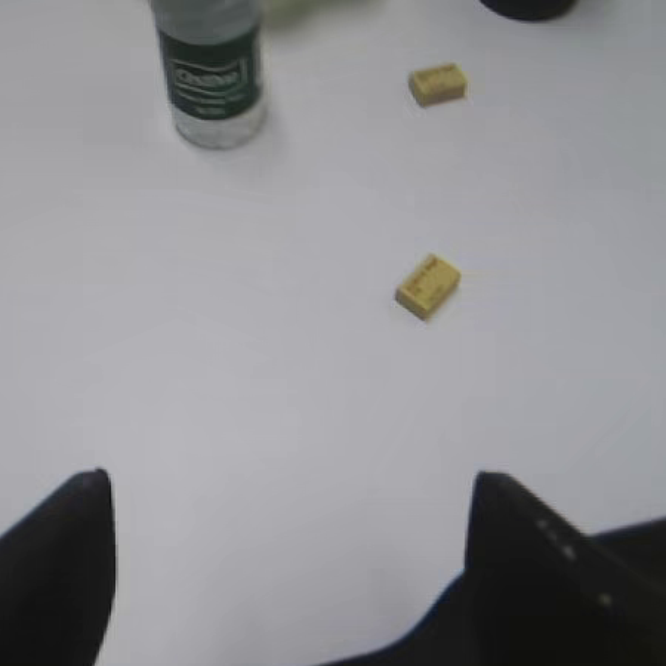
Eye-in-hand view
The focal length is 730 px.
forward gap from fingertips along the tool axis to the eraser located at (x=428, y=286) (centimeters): 26
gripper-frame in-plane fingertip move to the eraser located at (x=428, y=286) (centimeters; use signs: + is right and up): [7, -4]
